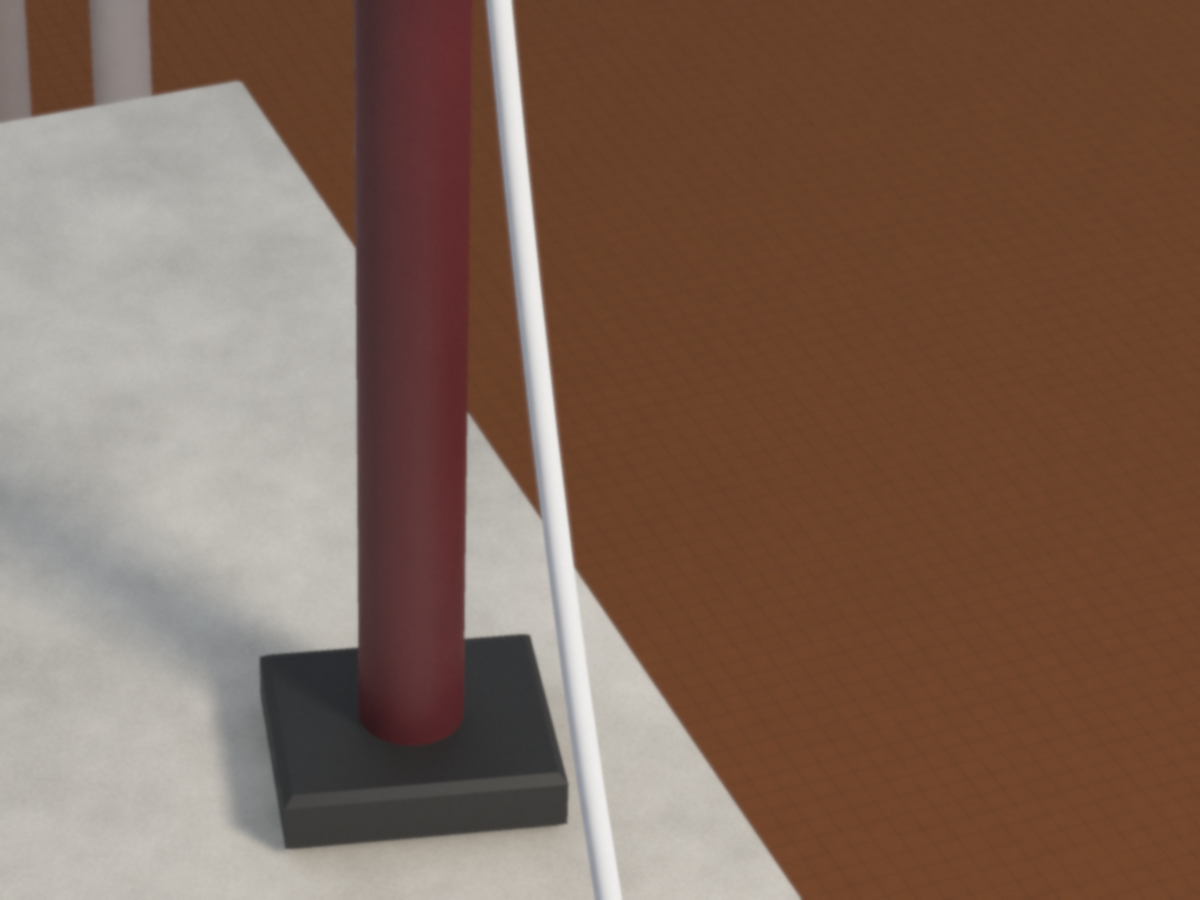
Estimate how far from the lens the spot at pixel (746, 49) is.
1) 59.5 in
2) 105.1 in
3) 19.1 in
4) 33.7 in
2) 105.1 in
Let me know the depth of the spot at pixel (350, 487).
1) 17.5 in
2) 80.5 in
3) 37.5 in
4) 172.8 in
3) 37.5 in
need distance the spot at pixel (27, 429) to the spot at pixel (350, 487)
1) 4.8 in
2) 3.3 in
2) 3.3 in
